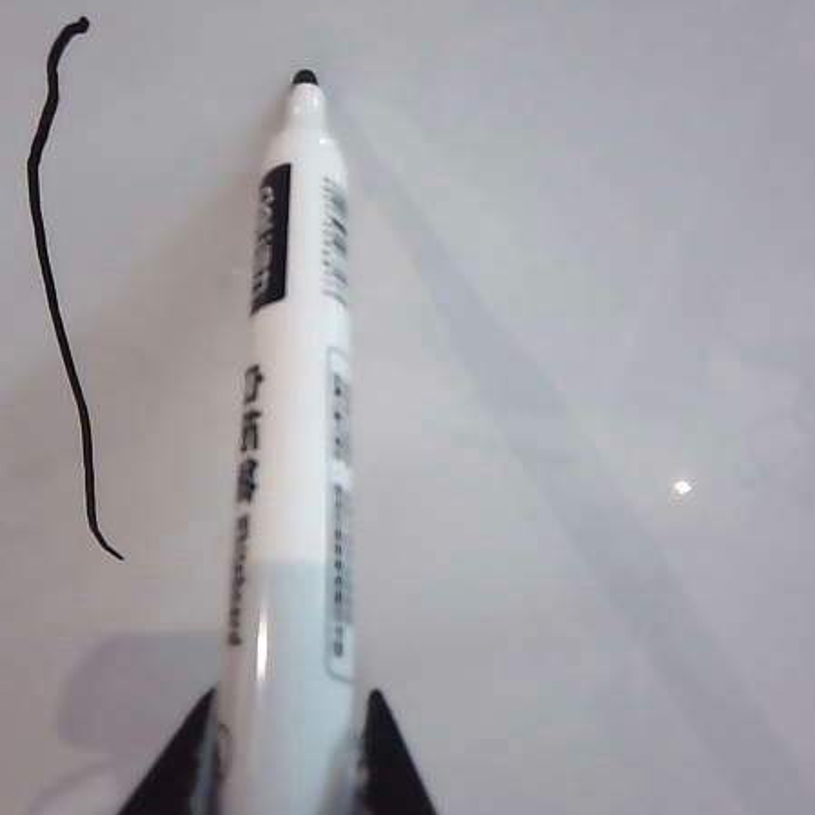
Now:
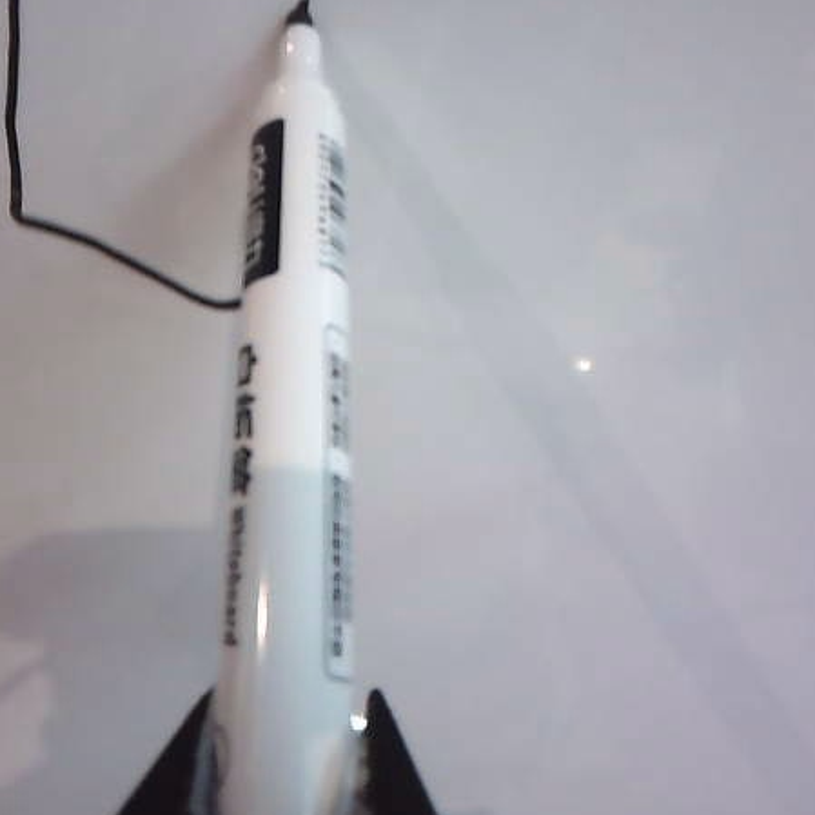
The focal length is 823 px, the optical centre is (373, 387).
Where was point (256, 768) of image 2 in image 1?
moved
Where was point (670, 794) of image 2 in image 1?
out of view
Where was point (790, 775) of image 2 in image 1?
out of view
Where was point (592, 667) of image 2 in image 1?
out of view
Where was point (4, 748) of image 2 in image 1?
out of view
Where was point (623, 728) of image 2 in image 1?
out of view
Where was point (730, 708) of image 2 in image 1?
out of view
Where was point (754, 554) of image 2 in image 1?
out of view
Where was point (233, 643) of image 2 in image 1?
on the gripper
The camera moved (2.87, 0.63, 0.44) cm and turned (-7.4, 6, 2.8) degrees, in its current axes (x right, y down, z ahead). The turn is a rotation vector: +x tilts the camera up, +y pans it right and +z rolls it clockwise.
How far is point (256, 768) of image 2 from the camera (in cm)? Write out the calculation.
In image 1: it moved, so can't triangulate
Depth by eye ~ 8.0 cm
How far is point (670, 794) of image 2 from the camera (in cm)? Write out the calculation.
In image 1: out of view, so can't triangulate
Depth by eye ~ 24.0 cm
